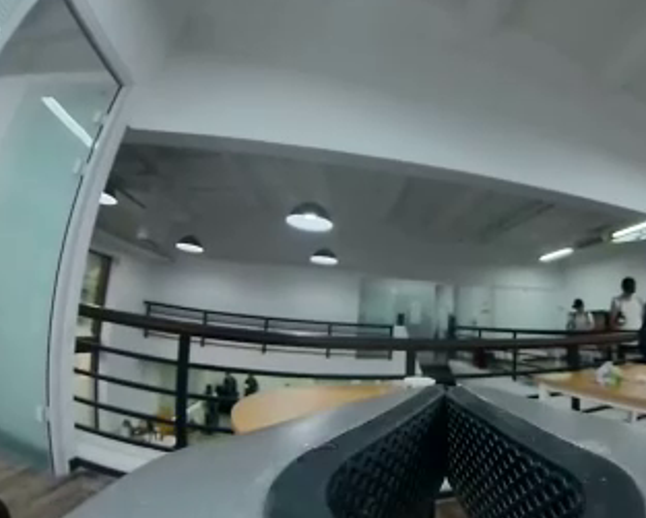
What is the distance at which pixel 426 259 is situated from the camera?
657.4 centimetres

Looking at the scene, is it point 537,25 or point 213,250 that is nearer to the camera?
point 537,25

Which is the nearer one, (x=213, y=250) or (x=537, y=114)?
(x=537, y=114)

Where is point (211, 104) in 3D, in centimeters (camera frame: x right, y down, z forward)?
(-80.1, -100.9, 205.2)

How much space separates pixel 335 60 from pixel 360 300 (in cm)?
522.8

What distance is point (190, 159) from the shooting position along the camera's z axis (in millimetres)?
5039

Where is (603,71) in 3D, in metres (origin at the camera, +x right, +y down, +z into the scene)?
(2.675, -1.958, 1.942)

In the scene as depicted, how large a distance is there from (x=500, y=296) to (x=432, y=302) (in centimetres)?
159.0

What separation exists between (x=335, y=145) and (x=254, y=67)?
2.963 ft

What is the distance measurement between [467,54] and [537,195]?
1.373 metres

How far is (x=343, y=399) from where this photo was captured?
1321mm

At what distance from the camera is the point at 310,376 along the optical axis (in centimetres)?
183.0

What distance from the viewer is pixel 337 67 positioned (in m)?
2.107

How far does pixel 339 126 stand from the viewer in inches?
78.10

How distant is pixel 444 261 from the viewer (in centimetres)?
655.1

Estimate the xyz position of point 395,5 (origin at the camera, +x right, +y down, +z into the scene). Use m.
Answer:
(0.470, -2.239, 2.225)

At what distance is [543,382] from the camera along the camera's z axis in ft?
4.852

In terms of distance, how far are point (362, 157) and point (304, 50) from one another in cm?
102.2

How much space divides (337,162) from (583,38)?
8.572ft

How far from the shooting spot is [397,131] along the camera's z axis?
1969 millimetres

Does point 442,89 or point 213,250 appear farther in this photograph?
point 213,250
